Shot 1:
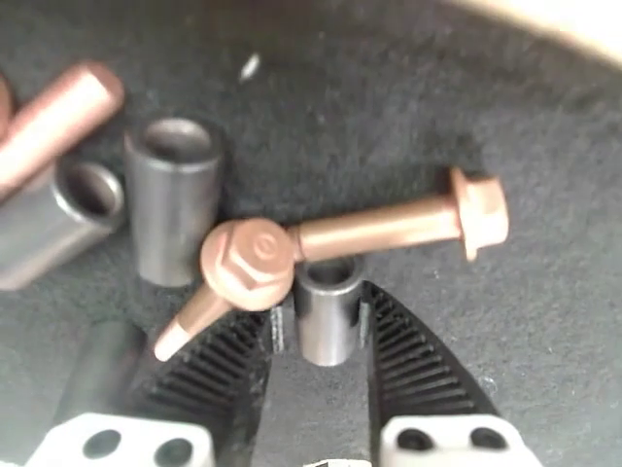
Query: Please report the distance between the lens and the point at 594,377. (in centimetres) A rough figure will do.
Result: 18 centimeters
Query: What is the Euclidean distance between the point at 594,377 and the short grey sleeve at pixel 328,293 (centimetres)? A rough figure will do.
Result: 13 centimeters
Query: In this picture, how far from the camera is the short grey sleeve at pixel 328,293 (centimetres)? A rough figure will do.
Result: 11 centimeters
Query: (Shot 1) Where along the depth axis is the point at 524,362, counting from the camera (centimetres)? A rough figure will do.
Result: 17 centimeters
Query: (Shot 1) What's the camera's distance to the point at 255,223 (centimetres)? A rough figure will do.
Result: 10 centimeters
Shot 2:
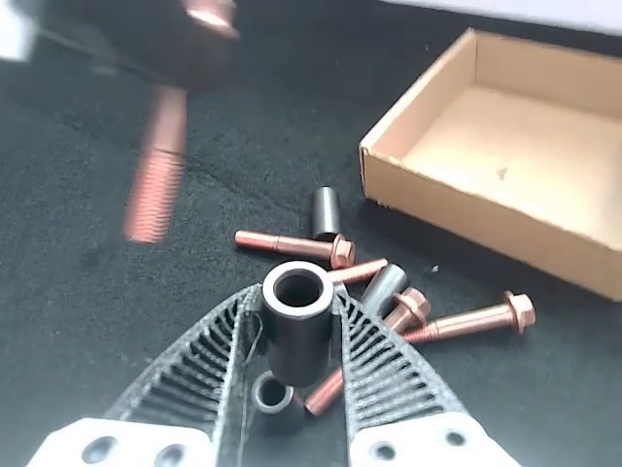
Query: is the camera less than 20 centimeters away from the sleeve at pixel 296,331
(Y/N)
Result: Y
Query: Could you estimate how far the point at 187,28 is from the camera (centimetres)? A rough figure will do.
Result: 48 centimeters
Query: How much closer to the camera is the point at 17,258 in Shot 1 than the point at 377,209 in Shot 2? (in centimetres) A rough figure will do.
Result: 18 centimeters
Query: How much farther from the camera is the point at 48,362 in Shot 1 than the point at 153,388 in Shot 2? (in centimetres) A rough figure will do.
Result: 9 centimeters
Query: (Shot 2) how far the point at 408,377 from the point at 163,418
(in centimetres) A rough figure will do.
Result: 5 centimeters
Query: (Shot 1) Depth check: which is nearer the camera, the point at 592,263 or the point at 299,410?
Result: the point at 592,263
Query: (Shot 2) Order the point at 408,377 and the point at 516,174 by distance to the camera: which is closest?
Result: the point at 408,377
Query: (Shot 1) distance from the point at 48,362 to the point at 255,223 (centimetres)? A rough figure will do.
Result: 13 centimeters
